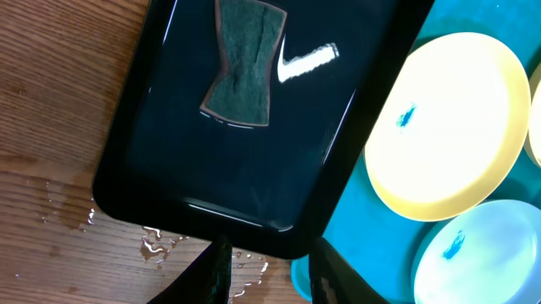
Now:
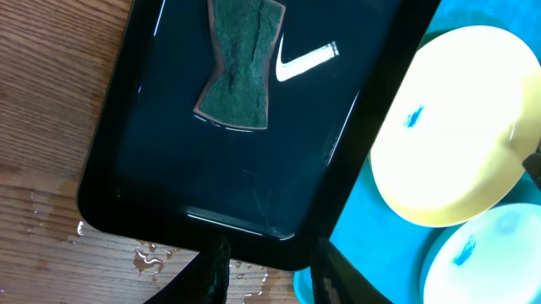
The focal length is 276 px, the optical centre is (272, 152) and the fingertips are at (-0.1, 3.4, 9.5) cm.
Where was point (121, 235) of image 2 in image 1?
[130, 222]
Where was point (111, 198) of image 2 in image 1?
[122, 188]
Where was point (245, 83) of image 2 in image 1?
[249, 83]
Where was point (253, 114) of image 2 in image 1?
[255, 112]
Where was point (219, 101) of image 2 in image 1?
[224, 99]
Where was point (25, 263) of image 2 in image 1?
[40, 249]
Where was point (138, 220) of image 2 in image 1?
[145, 210]
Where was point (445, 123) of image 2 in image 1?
[436, 123]
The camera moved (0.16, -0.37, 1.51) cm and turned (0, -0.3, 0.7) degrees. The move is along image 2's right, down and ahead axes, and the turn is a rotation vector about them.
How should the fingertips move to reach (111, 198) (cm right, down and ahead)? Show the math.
In image 1: (122, 188)
Lens distortion: small
Corrected for the turn = (122, 188) rotated by (0, 0.3, -0.7) degrees = (124, 190)
Shift in x = 124 - 111 = 13 px
Pixels from centre = 124 - 272 = -148 px
Depth = (focal length · move right - pixels from centre · move ahead) / shift = (276 · 0.16 - (-148) · 1.51) / 13 = (44.16 - (-223.48)) / 13 = 267.64 / 13 = 20.6 cm
Right of the camera ≈ -12.2 cm
Down from the camera ≈ 3.5 cm
Offset = (right, down, depth) - fingertips = (-12.2, 3.5, 20.6) - (-0.1, 3.4, 9.5) = (-12.1, 0.1, 11.1) cm
Between the fingers? no
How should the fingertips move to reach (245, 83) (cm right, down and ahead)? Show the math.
In image 1: (249, 83)
Lens distortion: small
Corrected for the turn = (249, 83) rotated by (0, 0.3, -0.7) degrees = (250, 83)
Shift in x = 250 - 245 = 5 px, too small to triangulate
Estimated depth ≈ 19.4 cm
Right of the camera = (x - centre x) · depth / focal length = (245 - 272) · 19.4 / 276 = -1.9 cm
Down from the camera = (y - centre y) · depth / focal length = (83 - 152) · 19.4 / 276 = -4.8 cm
Offset = (right, down, depth) - fingertips = (-1.9, -4.8, 19.4) - (-0.1, 3.4, 9.5) = (-1.8, -8.2, 9.9) cm
Between the fingers? no
